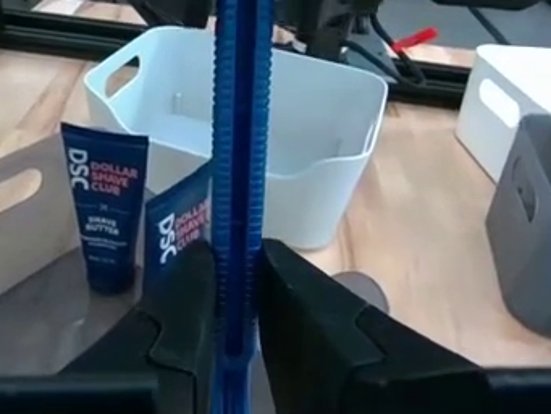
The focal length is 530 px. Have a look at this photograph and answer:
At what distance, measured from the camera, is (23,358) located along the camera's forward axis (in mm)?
256

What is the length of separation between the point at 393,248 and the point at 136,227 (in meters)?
0.189

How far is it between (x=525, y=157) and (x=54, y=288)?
0.306 m

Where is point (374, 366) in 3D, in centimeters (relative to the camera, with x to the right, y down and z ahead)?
(1.1, 1.8, 6.5)

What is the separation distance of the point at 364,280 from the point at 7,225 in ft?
0.610

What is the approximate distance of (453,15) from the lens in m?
3.597

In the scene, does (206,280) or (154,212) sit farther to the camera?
(154,212)

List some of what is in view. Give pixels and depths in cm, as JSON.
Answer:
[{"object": "blue stick", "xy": [243, 135], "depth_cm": 9.3}]

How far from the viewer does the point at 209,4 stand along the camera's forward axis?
0.085 m

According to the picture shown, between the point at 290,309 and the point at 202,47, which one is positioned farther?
the point at 202,47

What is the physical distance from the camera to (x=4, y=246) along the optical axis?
27.0 cm

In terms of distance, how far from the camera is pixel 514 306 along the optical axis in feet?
1.144

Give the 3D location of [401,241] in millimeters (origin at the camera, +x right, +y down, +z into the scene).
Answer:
(86, 24, 389)

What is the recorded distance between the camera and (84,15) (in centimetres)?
61.3

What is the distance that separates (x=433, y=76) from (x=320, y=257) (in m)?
0.320

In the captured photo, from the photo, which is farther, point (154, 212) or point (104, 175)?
point (104, 175)

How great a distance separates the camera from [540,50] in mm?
500

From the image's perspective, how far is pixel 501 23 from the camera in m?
3.520
